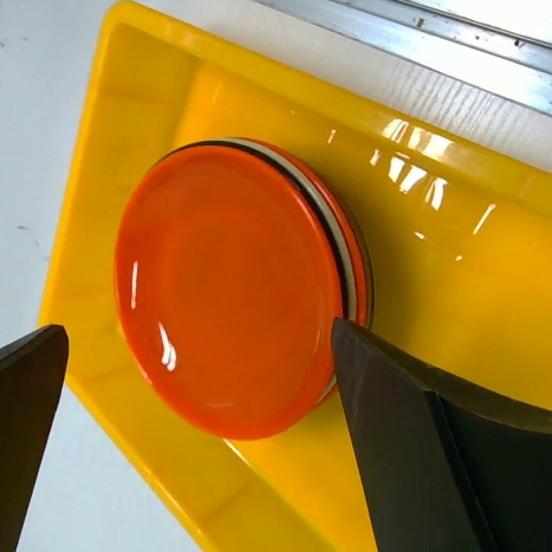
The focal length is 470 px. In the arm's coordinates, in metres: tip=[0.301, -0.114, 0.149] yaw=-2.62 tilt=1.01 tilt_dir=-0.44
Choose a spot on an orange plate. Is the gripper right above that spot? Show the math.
Orange plate: at (227, 277)
Spot straight below the gripper: (319, 300)
Gap right in the picture: about -0.056 m
Gap up in the picture: about 0.007 m
Picture right, in the arm's axes = (cos(yaw), sin(yaw)) = (cos(-2.62), sin(-2.62)) = (-0.867, -0.498)
Picture up, in the arm's axes = (-sin(yaw), cos(yaw)) = (0.498, -0.867)
Move = gap right * picture right + gap up * picture up = -0.056 * (-0.867, -0.498) + 0.007 * (0.498, -0.867) = (0.052, 0.022) m
Target = tip + move = (0.301, -0.114) + (0.052, 0.022) = (0.353, -0.092) m
Length of the move = sqrt(0.052^2 + 0.022^2) = 0.056 m
Lined up (within 0.02 m)? 0.056 >= 0.02, so no
